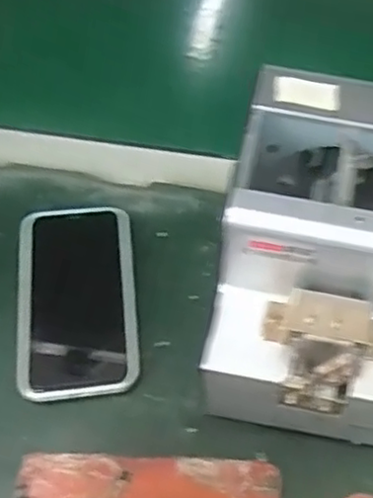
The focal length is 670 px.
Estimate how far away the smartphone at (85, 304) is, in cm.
47.2
